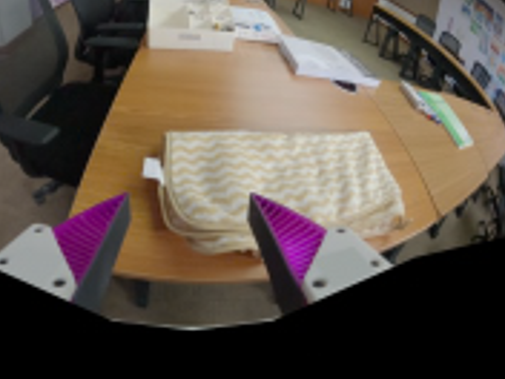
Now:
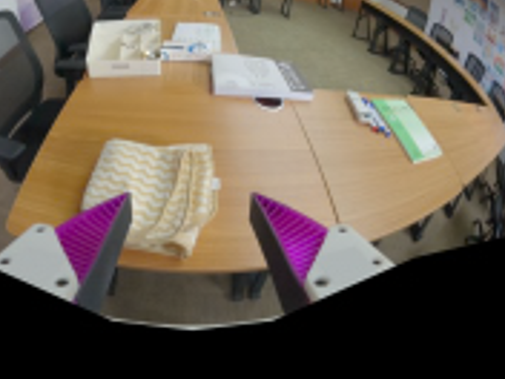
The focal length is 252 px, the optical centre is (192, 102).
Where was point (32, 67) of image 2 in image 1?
[57, 44]
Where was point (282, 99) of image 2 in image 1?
[356, 83]
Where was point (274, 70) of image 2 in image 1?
[340, 57]
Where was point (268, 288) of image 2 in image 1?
hidden
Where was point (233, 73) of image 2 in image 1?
[308, 54]
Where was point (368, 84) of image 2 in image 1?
hidden
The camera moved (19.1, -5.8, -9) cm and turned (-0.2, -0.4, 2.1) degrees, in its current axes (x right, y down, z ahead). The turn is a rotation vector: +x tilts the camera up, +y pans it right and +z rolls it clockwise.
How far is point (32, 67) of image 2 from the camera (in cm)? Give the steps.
Match in image 1: (57, 44)
Lens distortion: too large to triangulate
Estimated depth ≈ 100.1 cm
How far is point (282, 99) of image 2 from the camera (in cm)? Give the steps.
Match in image 1: (356, 83)
Lens distortion: too large to triangulate
Estimated depth ≈ 65.6 cm
